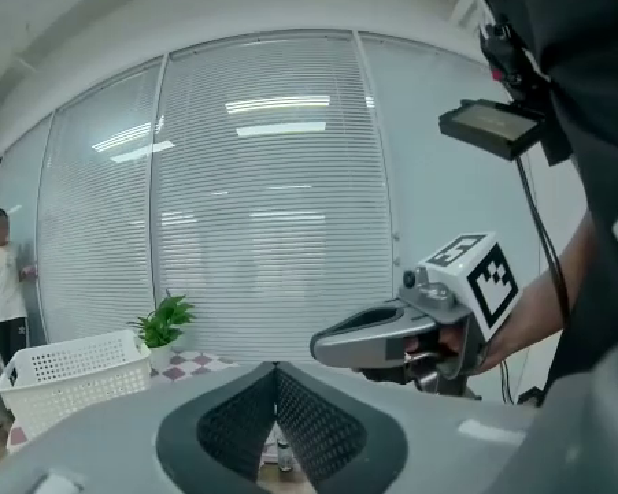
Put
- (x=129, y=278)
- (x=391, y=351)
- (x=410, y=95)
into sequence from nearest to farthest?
1. (x=391, y=351)
2. (x=129, y=278)
3. (x=410, y=95)

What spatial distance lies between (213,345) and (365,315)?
0.886 m

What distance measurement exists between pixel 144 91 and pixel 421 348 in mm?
1623

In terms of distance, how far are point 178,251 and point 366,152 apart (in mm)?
983

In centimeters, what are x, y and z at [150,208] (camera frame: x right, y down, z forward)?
(-74.9, -19.8, 81.0)

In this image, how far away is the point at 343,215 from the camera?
2.970ft

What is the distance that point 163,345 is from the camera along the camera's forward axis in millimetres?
643

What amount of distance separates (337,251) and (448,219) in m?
0.594

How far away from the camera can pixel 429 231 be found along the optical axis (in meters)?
0.942

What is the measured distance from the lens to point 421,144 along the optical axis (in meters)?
0.957

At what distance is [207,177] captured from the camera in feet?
2.821

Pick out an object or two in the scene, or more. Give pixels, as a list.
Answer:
- basket [77,374]

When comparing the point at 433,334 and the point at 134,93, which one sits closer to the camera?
the point at 433,334

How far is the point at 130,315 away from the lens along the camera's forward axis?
791 millimetres

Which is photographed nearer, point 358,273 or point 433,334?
point 433,334

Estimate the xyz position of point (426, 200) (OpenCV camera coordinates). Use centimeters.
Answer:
(56.8, -22.7, 94.6)

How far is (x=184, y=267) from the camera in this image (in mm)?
833

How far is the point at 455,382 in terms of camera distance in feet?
0.466
